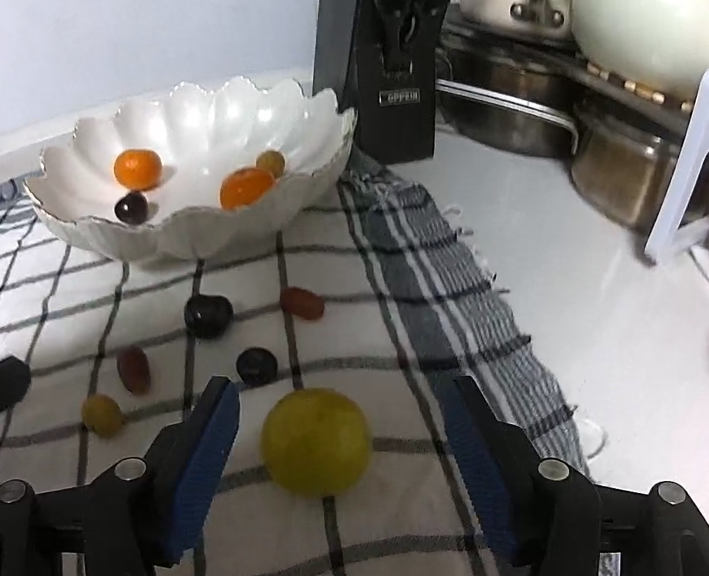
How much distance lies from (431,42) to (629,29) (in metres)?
0.183

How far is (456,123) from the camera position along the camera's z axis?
1.561 feet

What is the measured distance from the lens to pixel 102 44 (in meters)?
0.380

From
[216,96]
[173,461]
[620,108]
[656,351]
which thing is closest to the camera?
[173,461]

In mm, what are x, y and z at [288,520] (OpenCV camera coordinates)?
(-28, 103, 171)

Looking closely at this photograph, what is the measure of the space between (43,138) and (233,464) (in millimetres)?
469

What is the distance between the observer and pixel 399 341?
0.819ft

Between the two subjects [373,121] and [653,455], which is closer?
[653,455]

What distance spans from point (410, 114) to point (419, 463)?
318 mm

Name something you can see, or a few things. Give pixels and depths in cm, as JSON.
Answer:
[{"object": "dark plum", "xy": [209, 315], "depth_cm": 23.8}, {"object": "black knife block", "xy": [384, 64], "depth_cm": 35.3}, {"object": "large yellow-green fruit", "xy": [315, 441], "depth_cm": 16.2}, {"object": "cream tureen", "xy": [650, 8], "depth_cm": 21.1}, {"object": "white scalloped bowl", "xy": [209, 121], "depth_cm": 42.3}]

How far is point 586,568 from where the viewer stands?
1.99 inches

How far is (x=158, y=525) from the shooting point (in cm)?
6.4

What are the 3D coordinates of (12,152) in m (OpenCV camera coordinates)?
(-0.424, -0.163, 0.394)

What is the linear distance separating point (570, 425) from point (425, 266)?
14.8 centimetres

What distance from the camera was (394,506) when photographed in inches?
6.95

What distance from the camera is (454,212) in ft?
1.154

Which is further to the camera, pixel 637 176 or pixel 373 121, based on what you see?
pixel 373 121

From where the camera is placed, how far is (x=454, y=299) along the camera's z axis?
27.5 centimetres
